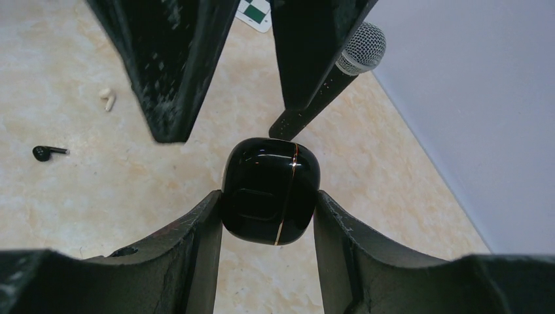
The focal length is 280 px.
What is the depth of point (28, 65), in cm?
35.4
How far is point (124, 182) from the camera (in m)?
0.35
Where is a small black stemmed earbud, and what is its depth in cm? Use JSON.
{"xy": [41, 150], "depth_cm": 31.7}
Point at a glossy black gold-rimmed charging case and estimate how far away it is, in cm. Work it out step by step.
Pixel: (270, 186)
Edges: (261, 243), (278, 140)
Span in the image = √((278 − 261)² + (243 − 140)²) = 104 px
Actual span ≈ 4.9 cm
Distance from the camera = focal length × actual span / span in the image = 280 × 4.9 / 104 = 13.2 cm
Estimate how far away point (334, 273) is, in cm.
9.3
